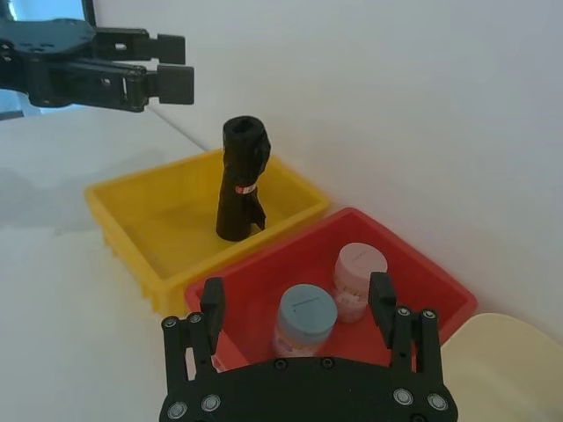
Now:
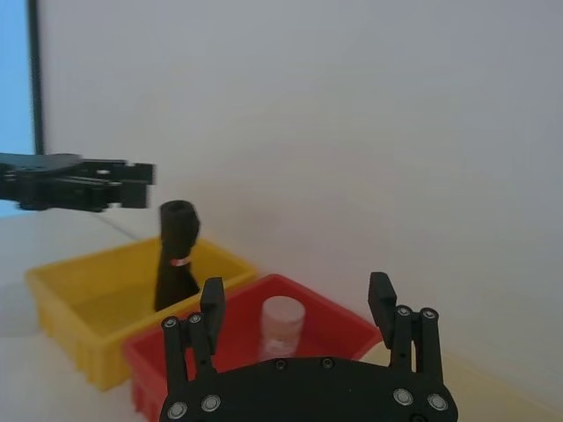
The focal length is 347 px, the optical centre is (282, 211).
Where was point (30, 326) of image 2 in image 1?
[98, 242]
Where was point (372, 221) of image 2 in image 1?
[496, 165]
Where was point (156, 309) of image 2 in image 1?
[219, 232]
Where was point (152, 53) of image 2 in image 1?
out of view
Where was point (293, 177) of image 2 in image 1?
[392, 92]
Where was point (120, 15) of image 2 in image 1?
out of view
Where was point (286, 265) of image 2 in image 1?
[366, 198]
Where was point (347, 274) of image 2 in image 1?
[443, 223]
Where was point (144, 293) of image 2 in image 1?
[207, 211]
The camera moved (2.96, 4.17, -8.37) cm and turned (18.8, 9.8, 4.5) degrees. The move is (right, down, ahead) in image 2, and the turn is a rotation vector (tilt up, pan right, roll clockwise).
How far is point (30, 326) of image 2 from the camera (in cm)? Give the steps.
Same point in image 1: (98, 242)
Lens distortion: small
Corrected for the turn = (98, 242) rotated by (-18.8, -9.8, -4.5) degrees = (-4, 399)
Disparity in y = 399 - 326 = 73 px
Pixels from centre = 399 - 211 = 188 px
Depth = (focal length * move down - pixels from centre * move ahead) / disparity = (347 * 4.17 - 188 * (-8.37)) / 73 = (1446.99 - (-1573.56)) / 73 = 3020.55 / 73 = 41.4 cm
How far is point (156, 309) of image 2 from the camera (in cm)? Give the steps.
Same point in image 1: (219, 232)
Lens distortion: small
Corrected for the turn = (219, 232) rotated by (-18.8, -9.8, -4.5) degrees = (153, 366)
Disparity in y = 366 - 309 = 57 px
Pixels from centre = 366 - 211 = 155 px
Depth = (focal length * move down - pixels from centre * move ahead) / disparity = (347 * 4.17 - 155 * (-8.37)) / 57 = (1446.99 - (-1297.35)) / 57 = 2744.34 / 57 = 48.1 cm
